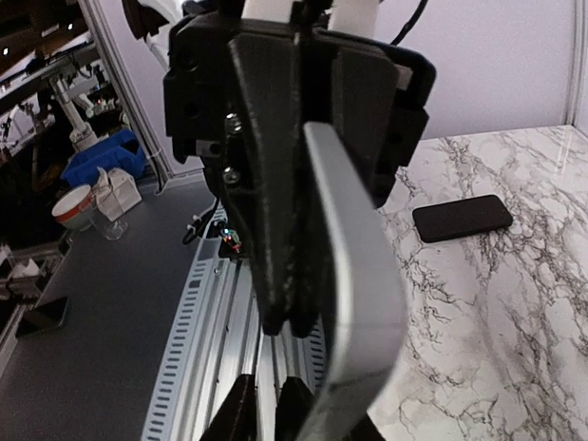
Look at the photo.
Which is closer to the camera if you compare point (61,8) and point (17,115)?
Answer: Point (61,8)
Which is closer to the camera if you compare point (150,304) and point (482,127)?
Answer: Point (150,304)
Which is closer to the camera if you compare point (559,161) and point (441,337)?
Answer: Point (441,337)
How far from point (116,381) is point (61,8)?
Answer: Roughly 83.7 cm
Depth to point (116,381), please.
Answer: Roughly 35.5 cm
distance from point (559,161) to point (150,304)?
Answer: Roughly 76.9 cm
